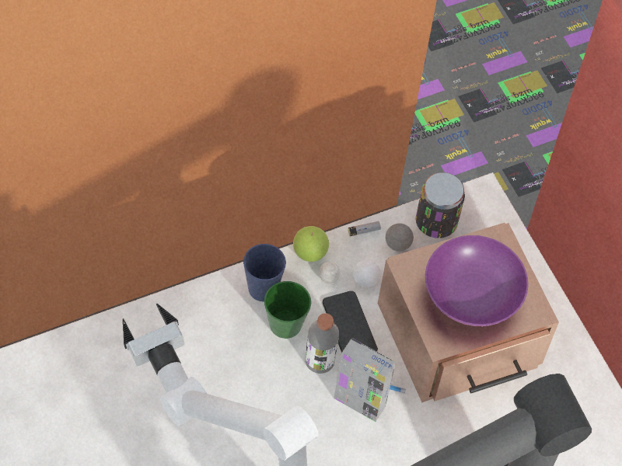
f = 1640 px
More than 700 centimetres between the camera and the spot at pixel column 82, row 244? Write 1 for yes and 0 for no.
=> 0
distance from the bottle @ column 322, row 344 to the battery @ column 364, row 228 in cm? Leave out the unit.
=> 35
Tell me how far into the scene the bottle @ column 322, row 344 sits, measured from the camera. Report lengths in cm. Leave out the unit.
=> 306
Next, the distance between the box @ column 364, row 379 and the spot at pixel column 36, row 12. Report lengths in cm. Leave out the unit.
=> 89
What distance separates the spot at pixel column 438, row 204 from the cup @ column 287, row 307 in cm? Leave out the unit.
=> 36
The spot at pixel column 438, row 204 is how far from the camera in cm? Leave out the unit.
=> 324
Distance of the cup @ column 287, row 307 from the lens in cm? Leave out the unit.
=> 322
